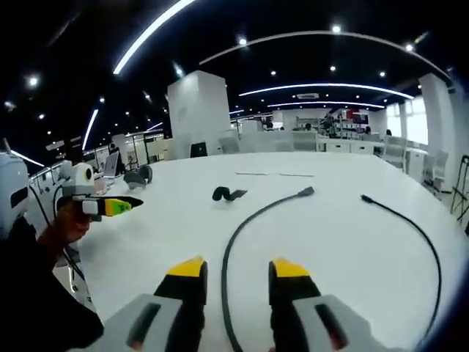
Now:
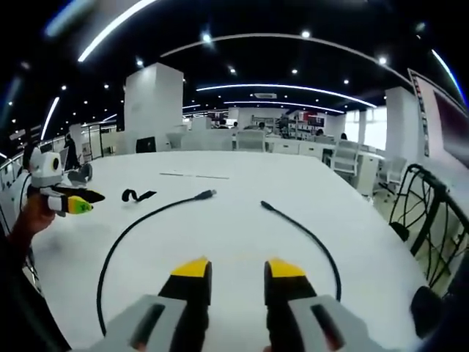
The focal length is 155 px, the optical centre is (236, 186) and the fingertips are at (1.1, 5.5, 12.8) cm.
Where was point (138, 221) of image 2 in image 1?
[249, 218]
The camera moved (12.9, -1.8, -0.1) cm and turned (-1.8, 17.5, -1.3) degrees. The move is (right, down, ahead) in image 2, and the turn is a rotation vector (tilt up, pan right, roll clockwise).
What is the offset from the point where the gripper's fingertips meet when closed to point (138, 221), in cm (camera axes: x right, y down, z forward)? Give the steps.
Same point in image 1: (249, 218)
Lens distortion: too large to triangulate
Depth by eye ≈ 25.6 cm
Right of the camera ≈ -19.4 cm
Down from the camera ≈ 6.9 cm
Offset = (right, down, depth) - fingertips = (-19.4, 6.9, 25.6) - (1.1, 5.5, 12.8) = (-20.5, 1.4, 12.8) cm
Would the fingertips close on that exact spot? no
